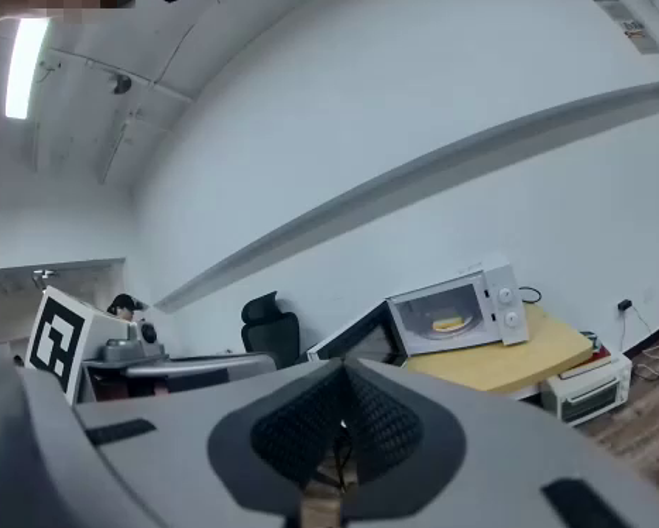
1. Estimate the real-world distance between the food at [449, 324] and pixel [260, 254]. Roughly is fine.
~1.26 m
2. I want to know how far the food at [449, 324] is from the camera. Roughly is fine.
~0.71 m
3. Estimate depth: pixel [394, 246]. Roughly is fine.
~1.09 m
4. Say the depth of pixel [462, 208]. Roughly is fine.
~0.91 m
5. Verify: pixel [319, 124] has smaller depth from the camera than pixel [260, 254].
yep
